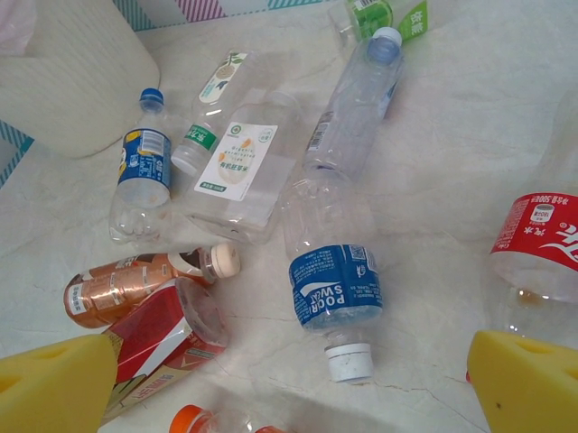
**Question:** In a 180-degree rotated copy of this photo, is the gripper to the right of the blue-labelled bottle at (139, 214)?
**Answer:** No

**Question:** Bucketing x into two bins where bin 0 is the left half, which does the blue-labelled bottle at (139, 214) fall in, column 0 or column 1?
**Answer:** Column 0

